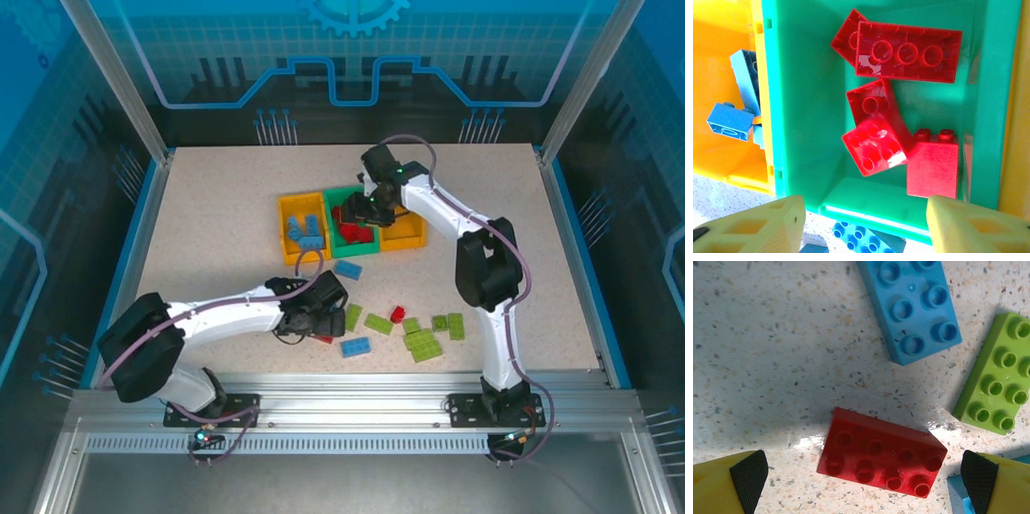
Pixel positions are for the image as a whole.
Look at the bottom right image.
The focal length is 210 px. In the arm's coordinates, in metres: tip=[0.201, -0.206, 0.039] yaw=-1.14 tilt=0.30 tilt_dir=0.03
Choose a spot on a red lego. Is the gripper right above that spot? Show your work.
Red lego: pixel (880, 453)
Where the gripper would land: (861, 450)
Error right in the picture ≈ 0.009 m
Error up in the picture ≈ -0.002 m
Picture right, in the arm's axes = (cos(yaw), sin(yaw)) = (cos(-1.14), sin(-1.14)) = (0.418, -0.909)
Picture up, in the arm's axes = (-sin(yaw), cos(yaw)) = (0.909, 0.418)
Move = error right * picture right + error up * picture up = 0.009 * (0.418, -0.909) + (-0.002) * (0.909, 0.418) = (0.002, -0.009) m
Target = tip + move = (0.201, -0.206) + (0.002, -0.009) = (0.203, -0.215) m
Distance to move = sqrt(0.002^2 + (-0.009)^2) = 0.009 m
Lined up (within 0.02 m)? 0.009 < 0.02, so yes
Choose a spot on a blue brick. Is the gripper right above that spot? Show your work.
Blue brick: pixel (914, 305)
Where the gripper would land: (861, 450)
Error right in the picture ≈ 0.024 m
Error up in the picture ≈ 0.069 m
Picture right, in the arm's axes = (cos(yaw), sin(yaw)) = (cos(-1.14), sin(-1.14)) = (0.418, -0.909)
Picture up, in the arm's axes = (-sin(yaw), cos(yaw)) = (0.909, 0.418)
Move = error right * picture right + error up * picture up = 0.024 * (0.418, -0.909) + 0.069 * (0.909, 0.418) = (0.073, 0.007) m
Target = tip + move = (0.201, -0.206) + (0.073, 0.007) = (0.274, -0.199) m
Distance to move = sqrt(0.073^2 + 0.007^2) = 0.073 m
Lined up (within 0.02 m)? 0.073 >= 0.02, so no
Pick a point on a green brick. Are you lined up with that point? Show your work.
Green brick: pixel (1001, 373)
Where the gripper would land: (861, 450)
Error right in the picture ≈ 0.078 m
Error up in the picture ≈ 0.037 m
Picture right, in the arm's axes = (cos(yaw), sin(yaw)) = (cos(-1.14), sin(-1.14)) = (0.418, -0.909)
Picture up, in the arm's axes = (-sin(yaw), cos(yaw)) = (0.909, 0.418)
Move = error right * picture right + error up * picture up = 0.078 * (0.418, -0.909) + 0.037 * (0.909, 0.418) = (0.066, -0.055) m
Target = tip + move = (0.201, -0.206) + (0.066, -0.055) = (0.267, -0.261) m
Distance to move = sqrt(0.066^2 + (-0.055)^2) = 0.086 m
Lined up (within 0.02 m)? 0.086 >= 0.02, so no
